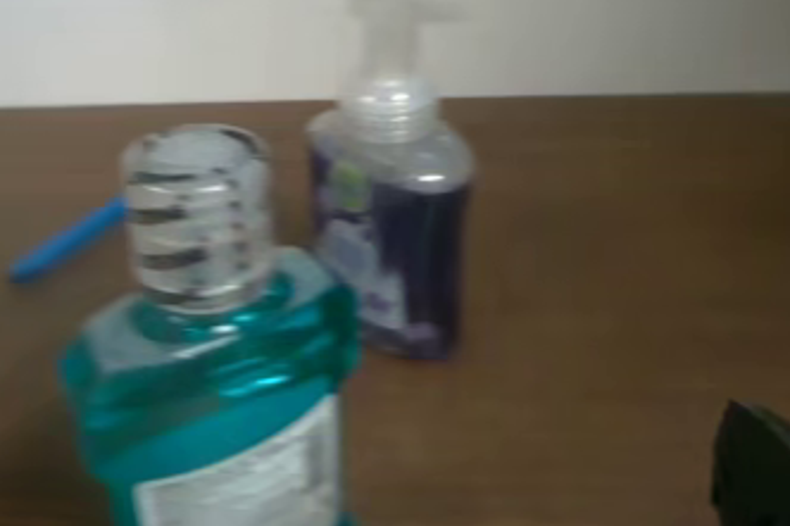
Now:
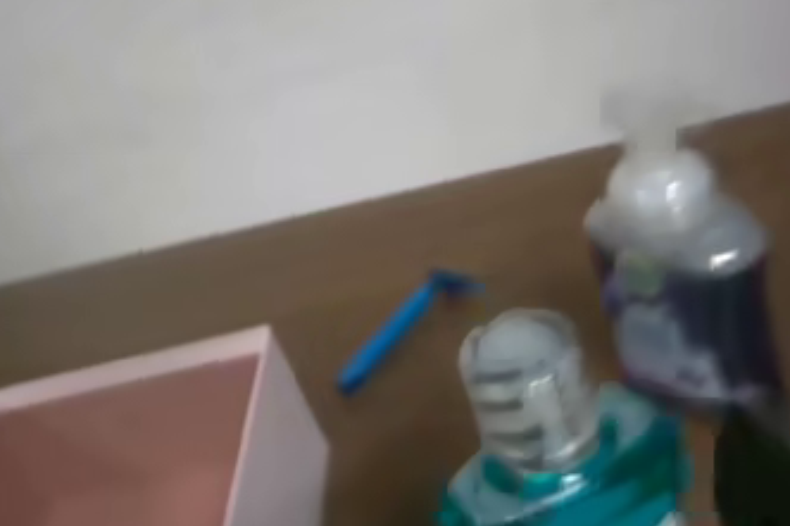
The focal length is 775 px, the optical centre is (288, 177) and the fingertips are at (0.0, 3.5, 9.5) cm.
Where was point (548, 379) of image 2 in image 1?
[222, 189]
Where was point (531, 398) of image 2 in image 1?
[198, 209]
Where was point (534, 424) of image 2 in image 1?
[195, 246]
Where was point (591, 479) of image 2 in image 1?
[248, 336]
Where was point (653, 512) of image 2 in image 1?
[309, 393]
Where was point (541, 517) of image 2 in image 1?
[183, 369]
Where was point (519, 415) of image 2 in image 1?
[180, 229]
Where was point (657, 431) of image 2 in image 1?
[330, 299]
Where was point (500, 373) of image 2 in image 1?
[168, 175]
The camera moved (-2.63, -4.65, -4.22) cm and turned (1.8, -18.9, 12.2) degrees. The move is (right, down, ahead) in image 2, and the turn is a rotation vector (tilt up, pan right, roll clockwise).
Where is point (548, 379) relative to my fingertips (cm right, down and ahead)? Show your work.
Same point in image 1: (222, 189)
Lens distortion: small
With the camera's turn undone = (222, 189) rotated by (-1.8, 18.9, -12.2) degrees = (487, 200)
Parallax in y = 200 − 379 = -179 px
Pixels from centre = 200 − 177 = 23 px
Depth = (focal length × move down − pixels from centre × move ahead) / parallax = (775 × (-4.65) − 23 × (-4.22)) / (-179) = (-3603.75 − (-97.06)) / (-179) = -3506.69 / (-179) = 19.6 cm
Right of the camera = (x − centre x) × depth / focal length = (548 − 288) × 19.6 / 775 = 6.6 cm
Down from the camera = (y − centre y) × depth / focal length = (379 − 177) × 19.6 / 775 = 5.1 cm
From the fingertips = (right, down, depth) − fingertips = (6.6, 5.1, 19.6) − (0.0, 3.5, 9.5) = (6.6, 1.6, 10.1) cm
Between the fingers? no
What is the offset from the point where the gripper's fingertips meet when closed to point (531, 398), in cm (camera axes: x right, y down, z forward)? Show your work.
Same point in image 1: (198, 209)
Lens distortion: small
With the camera's turn undone = (198, 209) rotated by (-1.8, 18.9, -12.2) degrees = (467, 225)
Parallax in y = 225 − 398 = -173 px
Pixels from centre = 225 − 177 = 48 px
Depth = (focal length × move down − pixels from centre × move ahead) / parallax = (775 × (-4.65) − 48 × (-4.22)) / (-173) = (-3603.75 − (-202.56)) / (-173) = -3401.19 / (-173) = 19.7 cm
Right of the camera = (x − centre x) × depth / focal length = (531 − 288) × 19.7 / 775 = 6.2 cm
Down from the camera = (y − centre y) × depth / focal length = (398 − 177) × 19.7 / 775 = 5.6 cm
From the fingertips = (right, down, depth) − fingertips = (6.2, 5.6, 19.7) − (0.0, 3.5, 9.5) = (6.2, 2.1, 10.2) cm
Between the fingers? no
